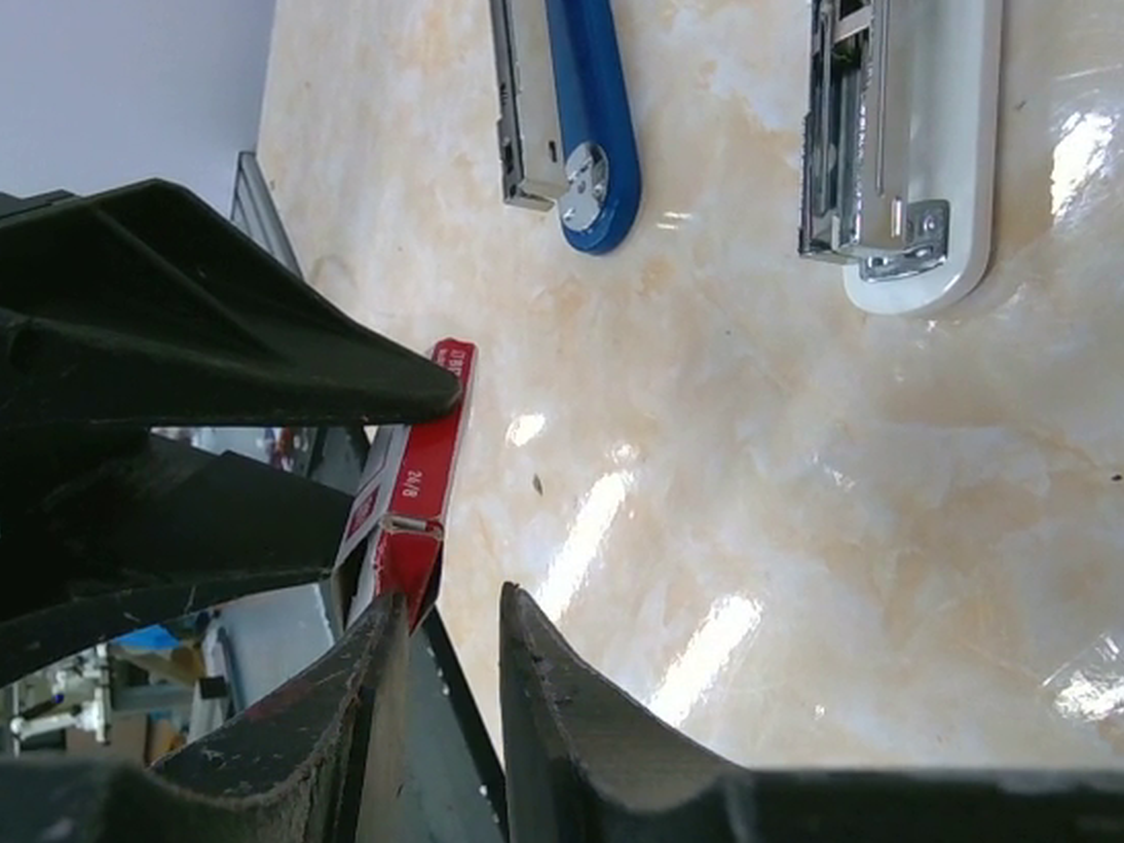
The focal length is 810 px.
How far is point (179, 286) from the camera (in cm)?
15.3
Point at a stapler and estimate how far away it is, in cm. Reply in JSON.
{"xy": [907, 66], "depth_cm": 15.1}
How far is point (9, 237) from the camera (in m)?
0.135
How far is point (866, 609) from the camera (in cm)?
18.7
